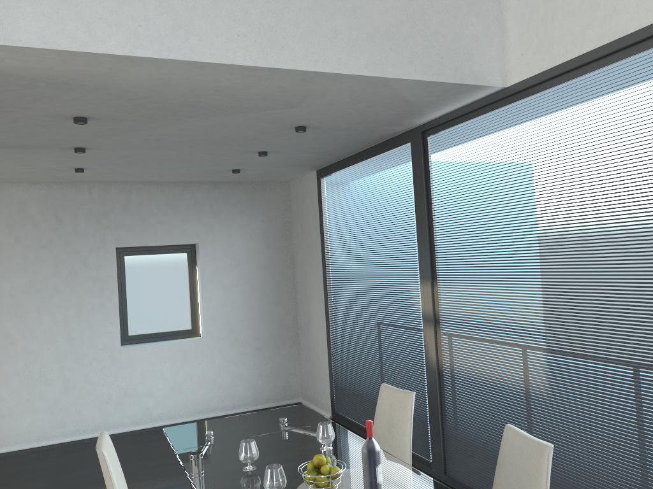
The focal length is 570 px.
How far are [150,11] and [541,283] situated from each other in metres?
2.53

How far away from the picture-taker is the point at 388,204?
4826mm

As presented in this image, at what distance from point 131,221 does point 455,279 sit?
12.5 feet

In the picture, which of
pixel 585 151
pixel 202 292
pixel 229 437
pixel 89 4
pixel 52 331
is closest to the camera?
pixel 89 4

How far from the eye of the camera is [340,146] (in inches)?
194

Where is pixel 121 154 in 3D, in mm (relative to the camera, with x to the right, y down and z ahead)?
(-1705, -750, 4703)

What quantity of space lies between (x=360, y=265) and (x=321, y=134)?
1457 mm

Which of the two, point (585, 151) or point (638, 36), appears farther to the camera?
point (585, 151)

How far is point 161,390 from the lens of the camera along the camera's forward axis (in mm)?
6282

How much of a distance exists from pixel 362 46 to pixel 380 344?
282 centimetres

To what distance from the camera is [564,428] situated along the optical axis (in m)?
3.17

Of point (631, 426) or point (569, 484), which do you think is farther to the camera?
point (569, 484)

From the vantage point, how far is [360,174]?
17.3ft

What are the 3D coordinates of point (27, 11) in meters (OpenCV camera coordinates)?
(-1.27, -0.99, 2.40)

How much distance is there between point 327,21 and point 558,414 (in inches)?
99.0

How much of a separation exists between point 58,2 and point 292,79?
1.16 metres

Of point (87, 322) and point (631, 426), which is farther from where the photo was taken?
point (87, 322)

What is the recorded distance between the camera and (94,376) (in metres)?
6.02

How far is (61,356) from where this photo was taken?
19.4 ft

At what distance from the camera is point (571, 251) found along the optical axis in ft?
9.98

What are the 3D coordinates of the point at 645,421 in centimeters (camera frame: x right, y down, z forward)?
(152, 84, 270)

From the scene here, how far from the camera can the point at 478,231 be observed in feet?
12.4

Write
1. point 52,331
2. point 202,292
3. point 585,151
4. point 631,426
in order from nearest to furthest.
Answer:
point 631,426 < point 585,151 < point 52,331 < point 202,292
